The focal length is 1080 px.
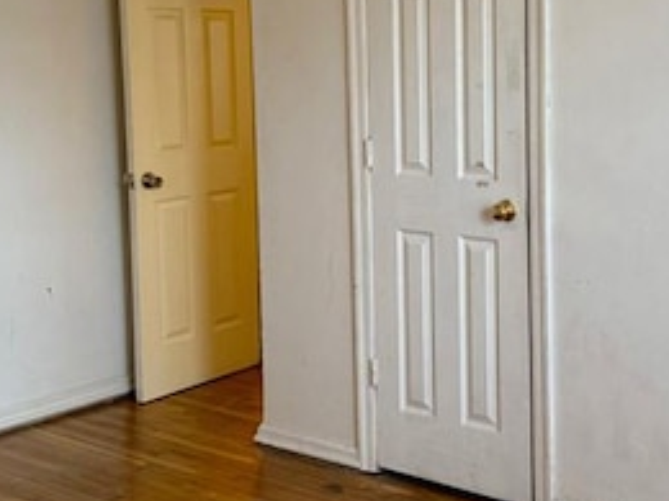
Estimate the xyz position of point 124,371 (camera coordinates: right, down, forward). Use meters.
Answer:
(-0.88, 0.50, 4.65)

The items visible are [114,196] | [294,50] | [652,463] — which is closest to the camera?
[652,463]

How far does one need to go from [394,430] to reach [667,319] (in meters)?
1.09

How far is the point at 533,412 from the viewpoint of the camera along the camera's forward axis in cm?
329

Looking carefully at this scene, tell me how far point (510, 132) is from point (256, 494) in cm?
144

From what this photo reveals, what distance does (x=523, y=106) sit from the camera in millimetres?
3155

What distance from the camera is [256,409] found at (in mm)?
4446

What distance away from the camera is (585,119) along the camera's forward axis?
3036 millimetres

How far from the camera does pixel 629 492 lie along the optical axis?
10.2ft

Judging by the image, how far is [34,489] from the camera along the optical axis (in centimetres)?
367

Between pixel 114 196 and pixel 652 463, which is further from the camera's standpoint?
pixel 114 196

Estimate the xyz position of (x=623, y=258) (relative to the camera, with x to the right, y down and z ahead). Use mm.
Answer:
(818, 20, 3023)

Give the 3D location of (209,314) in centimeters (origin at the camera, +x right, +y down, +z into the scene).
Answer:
(-54, 28, 477)

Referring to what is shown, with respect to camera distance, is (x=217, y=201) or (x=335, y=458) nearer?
(x=335, y=458)

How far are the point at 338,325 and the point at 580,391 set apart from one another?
0.94 meters

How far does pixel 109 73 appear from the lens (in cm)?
445

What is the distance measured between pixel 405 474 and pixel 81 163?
1830mm

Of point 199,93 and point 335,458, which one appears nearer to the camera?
point 335,458

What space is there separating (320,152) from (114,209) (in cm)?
122

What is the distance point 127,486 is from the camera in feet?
12.1

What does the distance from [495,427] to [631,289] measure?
675mm

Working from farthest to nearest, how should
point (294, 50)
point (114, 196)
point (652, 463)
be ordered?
point (114, 196) > point (294, 50) > point (652, 463)

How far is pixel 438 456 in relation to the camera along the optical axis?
11.7 ft
